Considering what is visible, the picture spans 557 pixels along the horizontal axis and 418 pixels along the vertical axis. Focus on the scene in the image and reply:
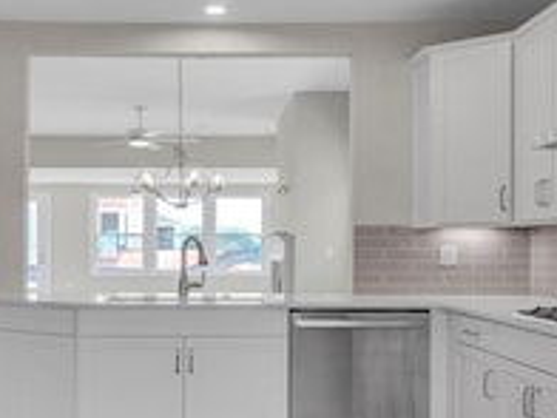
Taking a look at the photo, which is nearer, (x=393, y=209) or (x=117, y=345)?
(x=117, y=345)

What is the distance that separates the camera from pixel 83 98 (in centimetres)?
754

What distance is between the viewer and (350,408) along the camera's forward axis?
13.4 ft

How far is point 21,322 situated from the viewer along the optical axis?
4.14 metres

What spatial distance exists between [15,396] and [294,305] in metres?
1.60

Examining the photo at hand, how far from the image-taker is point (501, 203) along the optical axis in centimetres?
420

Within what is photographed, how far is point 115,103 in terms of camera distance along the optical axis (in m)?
7.87

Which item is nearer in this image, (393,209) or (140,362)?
(140,362)

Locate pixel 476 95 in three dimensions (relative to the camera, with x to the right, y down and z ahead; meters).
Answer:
(1.03, -0.60, 4.28)

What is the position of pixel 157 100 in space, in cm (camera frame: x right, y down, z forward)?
(-122, -106, 771)

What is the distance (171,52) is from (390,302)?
1.94 metres

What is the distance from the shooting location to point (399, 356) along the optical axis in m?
4.10

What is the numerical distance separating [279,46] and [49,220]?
28.0 feet

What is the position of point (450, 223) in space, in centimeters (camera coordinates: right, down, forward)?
(91, 8, 434)

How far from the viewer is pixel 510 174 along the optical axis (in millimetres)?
4190

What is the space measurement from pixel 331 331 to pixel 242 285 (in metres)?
8.24

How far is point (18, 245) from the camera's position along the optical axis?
14.9ft

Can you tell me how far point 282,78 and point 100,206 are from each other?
20.9 ft

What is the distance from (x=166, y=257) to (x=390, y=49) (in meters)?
8.13

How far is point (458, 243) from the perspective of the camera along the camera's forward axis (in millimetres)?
4712
